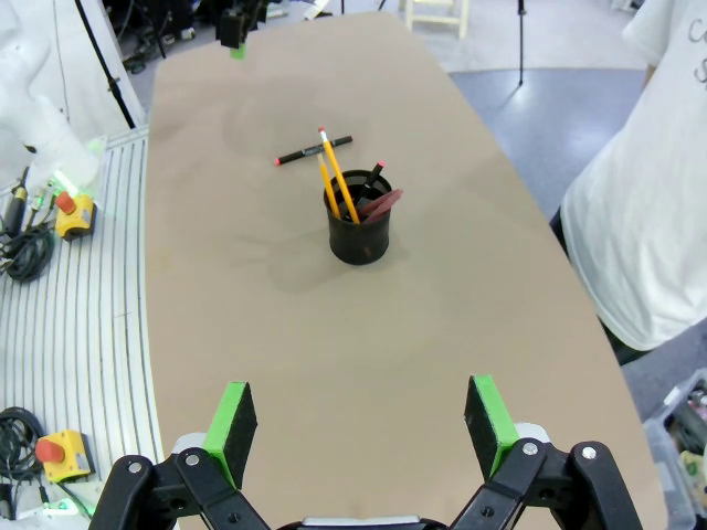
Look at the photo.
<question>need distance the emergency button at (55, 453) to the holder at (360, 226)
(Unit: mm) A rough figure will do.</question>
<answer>Just about 573 mm.</answer>
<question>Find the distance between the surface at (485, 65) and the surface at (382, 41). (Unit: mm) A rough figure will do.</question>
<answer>roughly 1855 mm</answer>
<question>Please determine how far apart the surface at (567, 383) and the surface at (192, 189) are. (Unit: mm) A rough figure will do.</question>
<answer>Roughly 622 mm.</answer>
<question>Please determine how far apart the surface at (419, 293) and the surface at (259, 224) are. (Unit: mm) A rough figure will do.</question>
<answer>Approximately 248 mm.</answer>
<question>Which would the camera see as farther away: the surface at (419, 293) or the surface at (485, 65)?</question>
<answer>The surface at (485, 65) is further.</answer>
